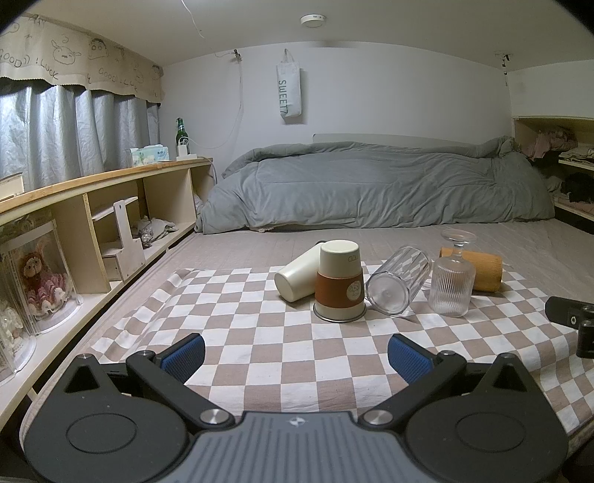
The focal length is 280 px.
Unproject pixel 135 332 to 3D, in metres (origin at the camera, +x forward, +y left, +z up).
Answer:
(0.439, 0.297, -0.113)

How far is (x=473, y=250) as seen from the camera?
0.813 m

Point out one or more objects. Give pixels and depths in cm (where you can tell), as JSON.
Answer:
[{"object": "paper cup", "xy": [339, 286], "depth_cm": 38.6}, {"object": "bamboo cup", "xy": [482, 274], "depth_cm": 40.5}, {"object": "brown-and-white checked cloth", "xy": [259, 334], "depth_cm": 38.3}, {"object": "clear tumbler", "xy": [398, 286]}, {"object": "cream cup", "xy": [297, 274], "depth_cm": 44.2}, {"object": "rumpled grey duvet", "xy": [370, 188], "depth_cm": 112.3}]

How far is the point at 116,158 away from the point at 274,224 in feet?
2.721

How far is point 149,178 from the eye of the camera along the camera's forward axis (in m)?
1.118

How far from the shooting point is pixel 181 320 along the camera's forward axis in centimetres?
41.9

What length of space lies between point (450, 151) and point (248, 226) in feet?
3.895

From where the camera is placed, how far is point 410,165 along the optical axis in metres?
1.228

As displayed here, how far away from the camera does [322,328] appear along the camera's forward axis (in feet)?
1.275

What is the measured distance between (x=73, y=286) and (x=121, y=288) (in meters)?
0.146

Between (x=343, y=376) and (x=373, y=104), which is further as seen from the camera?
(x=373, y=104)

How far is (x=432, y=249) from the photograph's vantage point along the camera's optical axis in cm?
84.7

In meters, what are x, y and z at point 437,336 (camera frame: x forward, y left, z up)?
(0.342, -0.195, -0.091)

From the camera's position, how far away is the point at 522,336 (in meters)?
0.301

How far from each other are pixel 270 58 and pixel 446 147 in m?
1.099

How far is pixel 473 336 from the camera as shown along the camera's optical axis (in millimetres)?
326

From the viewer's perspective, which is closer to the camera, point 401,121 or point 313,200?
point 313,200

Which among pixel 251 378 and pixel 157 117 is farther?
pixel 157 117
